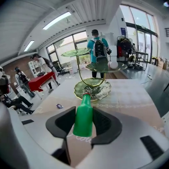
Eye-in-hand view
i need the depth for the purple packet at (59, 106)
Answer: 279 millimetres
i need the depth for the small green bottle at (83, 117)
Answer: 84 millimetres
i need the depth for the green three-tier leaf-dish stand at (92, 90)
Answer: 346 millimetres
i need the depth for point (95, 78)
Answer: 424 millimetres
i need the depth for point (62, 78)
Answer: 3001 millimetres
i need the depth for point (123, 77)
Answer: 1434 millimetres
